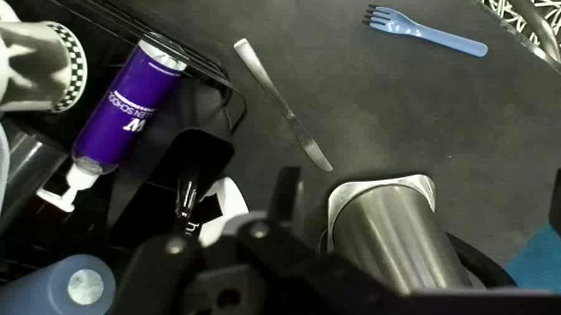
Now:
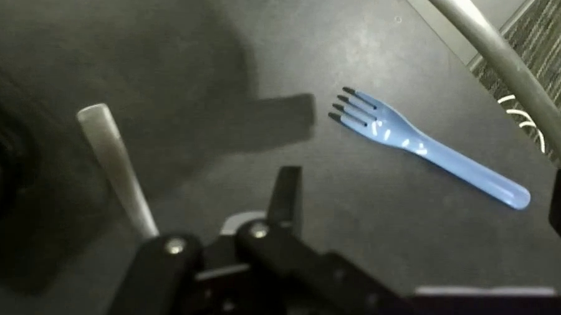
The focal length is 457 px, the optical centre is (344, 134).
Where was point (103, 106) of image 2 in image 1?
[245, 41]
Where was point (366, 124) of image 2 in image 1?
[385, 24]
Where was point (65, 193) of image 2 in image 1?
[237, 86]
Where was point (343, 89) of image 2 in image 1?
[369, 6]
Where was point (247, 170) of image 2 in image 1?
[323, 60]
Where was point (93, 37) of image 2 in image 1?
[235, 4]
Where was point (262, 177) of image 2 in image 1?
[332, 62]
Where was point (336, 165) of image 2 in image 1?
[371, 50]
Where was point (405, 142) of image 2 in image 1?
[408, 31]
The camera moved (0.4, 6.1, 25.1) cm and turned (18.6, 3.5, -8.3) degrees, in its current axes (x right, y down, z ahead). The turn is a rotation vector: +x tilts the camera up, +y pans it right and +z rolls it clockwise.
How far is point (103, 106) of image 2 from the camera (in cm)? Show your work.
In image 1: (245, 41)
Lens distortion: small
Corrected for the turn = (245, 41) rotated by (-18.6, -3.5, 8.3) degrees = (221, 175)
Shift in x = 221 − 103 = 118 px
Pixels from centre = 221 − 344 = -123 px
Depth = (focal length × move right − pixels from centre × move ahead) / shift = (457 × 0.4 − (-123) × 25.1) / 118 = (182.8 − (-3087.3)) / 118 = 3270.1 / 118 = 27.7 cm
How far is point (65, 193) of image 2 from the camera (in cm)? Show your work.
In image 1: (237, 86)
Lens distortion: small
Corrected for the turn = (237, 86) rotated by (-18.6, -3.5, 8.3) degrees = (203, 218)
Shift in x = 203 − 65 = 138 px
Pixels from centre = 203 − 344 = -141 px
Depth = (focal length × move right − pixels from centre × move ahead) / shift = (457 × 0.4 − (-141) × 25.1) / 138 = (182.8 − (-3539.1)) / 138 = 3721.9 / 138 = 27.0 cm
